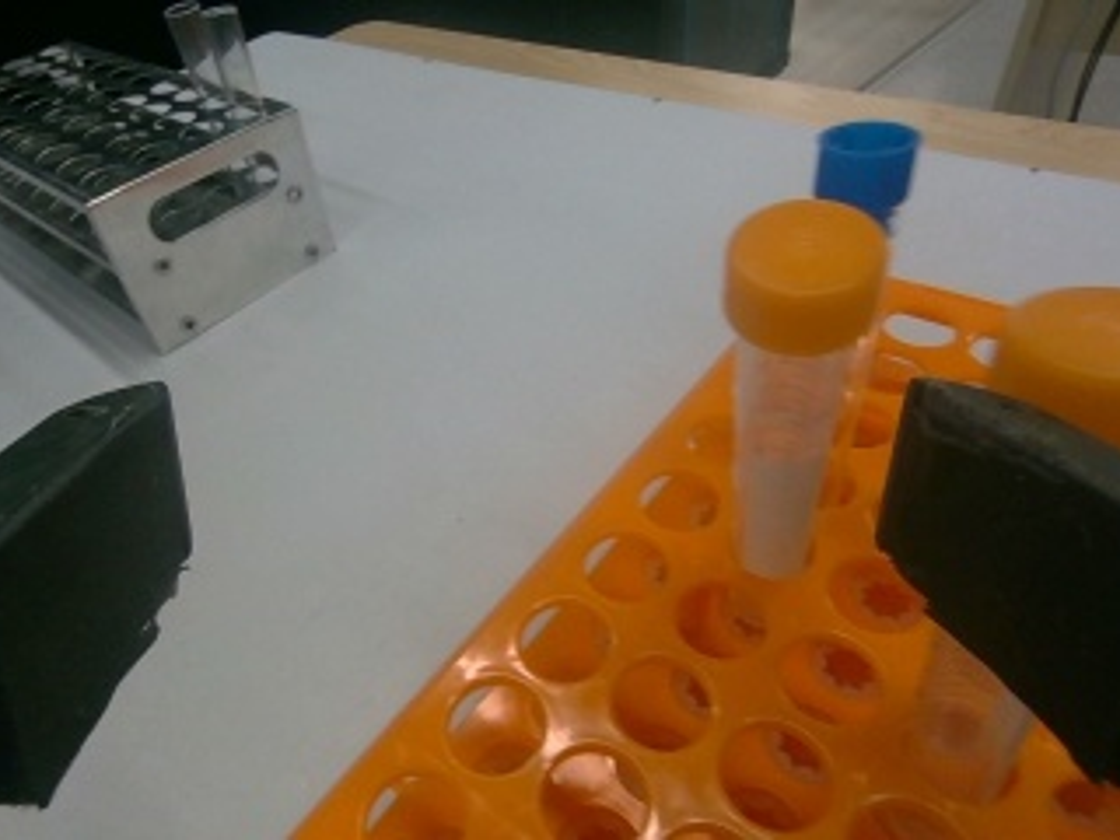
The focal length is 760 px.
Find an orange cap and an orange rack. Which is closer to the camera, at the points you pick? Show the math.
Orange cap: pixel (806, 250), depth ≈ 10.1 cm
Orange rack: pixel (666, 698), depth ≈ 14.6 cm
Compare the depths: 10.1 < 14.6
Closer: orange cap
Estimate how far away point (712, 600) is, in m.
0.16
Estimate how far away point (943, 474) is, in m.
0.08
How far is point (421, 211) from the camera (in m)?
0.40
